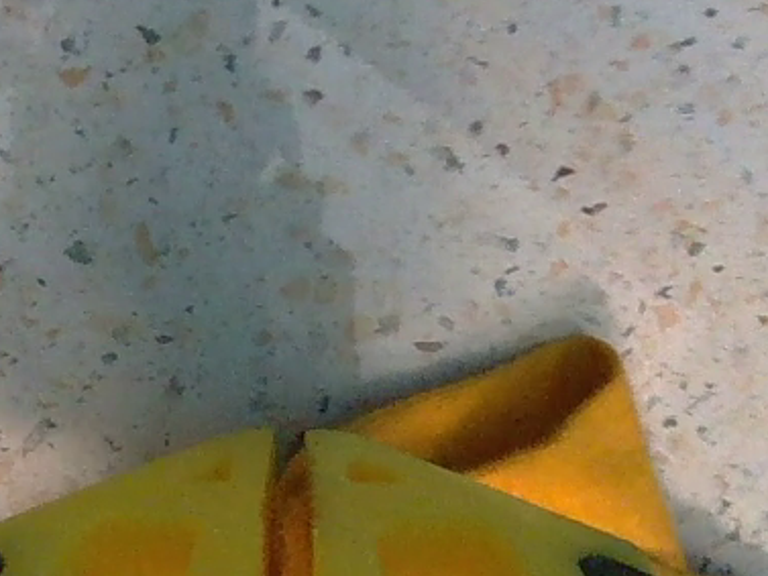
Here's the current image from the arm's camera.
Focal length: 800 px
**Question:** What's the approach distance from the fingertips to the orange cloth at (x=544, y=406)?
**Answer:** Along where the gripper points, the separation between its tips and the orange cloth at (x=544, y=406) is 11 mm.

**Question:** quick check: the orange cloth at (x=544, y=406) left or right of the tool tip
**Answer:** The side of the gripper that the orange cloth at (x=544, y=406) is on is the right.

